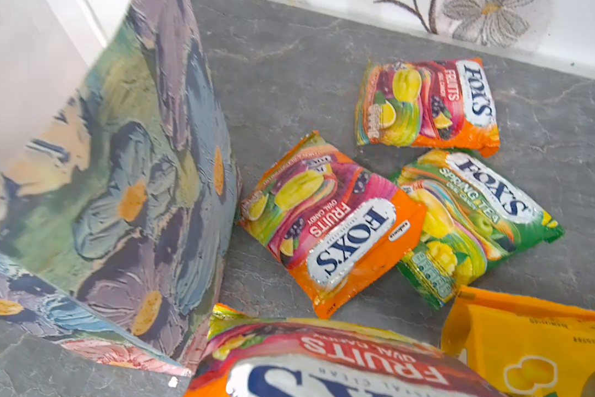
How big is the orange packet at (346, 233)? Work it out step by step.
True size ≈ 15.3 cm
Edge pixels: (280, 160), (383, 274)
Apparent size = √((383 - 280)² + (274 - 160)²) = 154 px
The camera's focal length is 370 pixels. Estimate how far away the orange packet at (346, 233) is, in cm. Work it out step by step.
Depth = focal length × true size / apparent size = 370 × 15.3 / 154 = 36.8 cm
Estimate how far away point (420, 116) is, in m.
0.39
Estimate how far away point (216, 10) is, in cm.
58.7
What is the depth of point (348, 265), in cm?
32.3
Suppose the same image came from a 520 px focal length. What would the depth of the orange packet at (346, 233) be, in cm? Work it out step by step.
Depth = focal length × true size / apparent size = 520 × 15.3 / 154 = 51.7 cm
